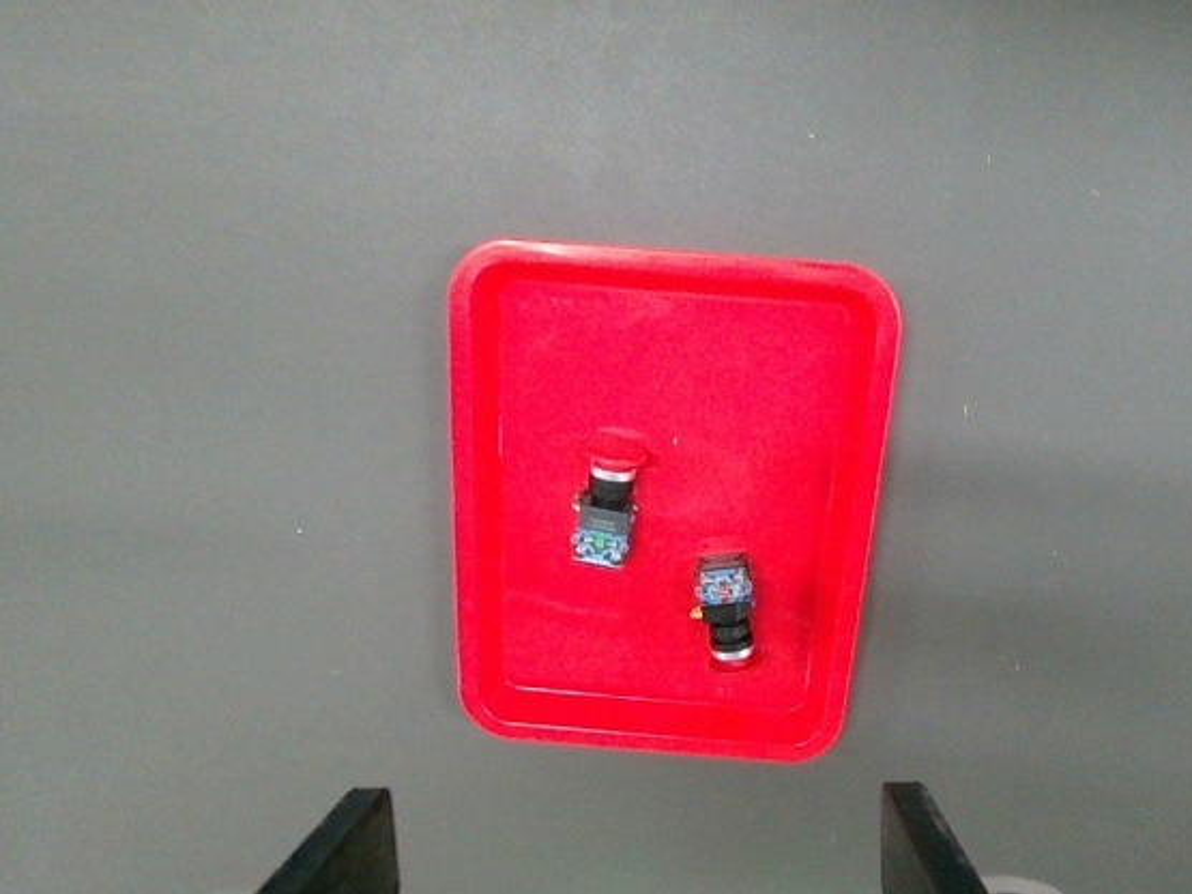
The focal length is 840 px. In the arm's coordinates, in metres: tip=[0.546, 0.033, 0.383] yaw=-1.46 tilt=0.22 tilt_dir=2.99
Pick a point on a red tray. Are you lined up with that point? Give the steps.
Red tray: pixel (733, 370)
Going straight down, the gripper lands at: (710, 445)
Error right in the picture ≈ 0.015 m
Error up in the picture ≈ 0.048 m
Picture right, in the arm's axes = (cos(yaw), sin(yaw)) = (cos(-1.46), sin(-1.46)) = (0.111, -0.994)
Picture up, in the arm's axes = (-sin(yaw), cos(yaw)) = (0.994, 0.111)
Move = error right · picture right + error up · picture up = 0.015 · (0.111, -0.994) + 0.048 · (0.994, 0.111) = (0.049, -0.010) m
Target = tip + move = (0.546, 0.033) + (0.049, -0.010) = (0.595, 0.023) m
Length of the move = √(0.049² + (-0.010)²) = 0.050 m
Lined up (within 0.02 m)? 0.050 ≥ 0.02, so no
